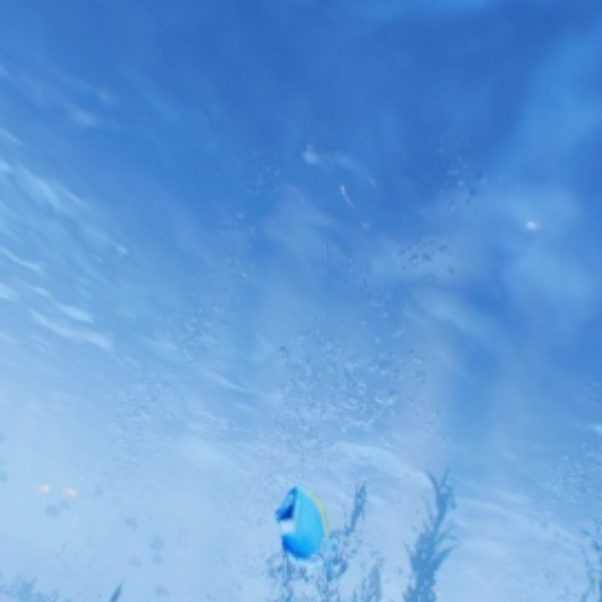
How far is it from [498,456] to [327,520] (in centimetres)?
1962

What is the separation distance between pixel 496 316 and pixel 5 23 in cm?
1078

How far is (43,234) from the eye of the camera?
20323mm

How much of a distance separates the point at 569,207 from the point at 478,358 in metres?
6.02

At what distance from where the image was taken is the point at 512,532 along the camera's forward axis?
2826cm

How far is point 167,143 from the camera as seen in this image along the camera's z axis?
1461cm

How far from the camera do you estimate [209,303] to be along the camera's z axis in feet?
66.0

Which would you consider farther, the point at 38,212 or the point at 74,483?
the point at 74,483

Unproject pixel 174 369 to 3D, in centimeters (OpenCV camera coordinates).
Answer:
(-460, 273, 2615)

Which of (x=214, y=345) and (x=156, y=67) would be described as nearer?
(x=156, y=67)

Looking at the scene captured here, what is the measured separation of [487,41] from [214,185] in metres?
6.81

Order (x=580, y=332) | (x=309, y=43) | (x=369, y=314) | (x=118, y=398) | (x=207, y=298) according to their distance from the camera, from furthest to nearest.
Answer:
1. (x=118, y=398)
2. (x=207, y=298)
3. (x=369, y=314)
4. (x=580, y=332)
5. (x=309, y=43)

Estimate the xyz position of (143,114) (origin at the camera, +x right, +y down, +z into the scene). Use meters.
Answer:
(-2.91, -3.32, 14.15)

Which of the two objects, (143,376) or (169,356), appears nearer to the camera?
(169,356)

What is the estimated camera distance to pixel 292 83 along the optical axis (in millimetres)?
12006

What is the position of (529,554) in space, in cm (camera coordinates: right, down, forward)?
(1032, 1148, 3017)

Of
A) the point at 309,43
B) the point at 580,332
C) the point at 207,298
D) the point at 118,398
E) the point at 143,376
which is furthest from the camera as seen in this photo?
the point at 118,398

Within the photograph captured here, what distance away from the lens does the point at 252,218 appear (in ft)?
51.6

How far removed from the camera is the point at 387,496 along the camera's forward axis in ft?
99.8

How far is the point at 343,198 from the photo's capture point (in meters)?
14.0

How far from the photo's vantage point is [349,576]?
54527mm

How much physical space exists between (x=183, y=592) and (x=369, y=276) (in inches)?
1331

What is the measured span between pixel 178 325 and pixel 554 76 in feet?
48.4
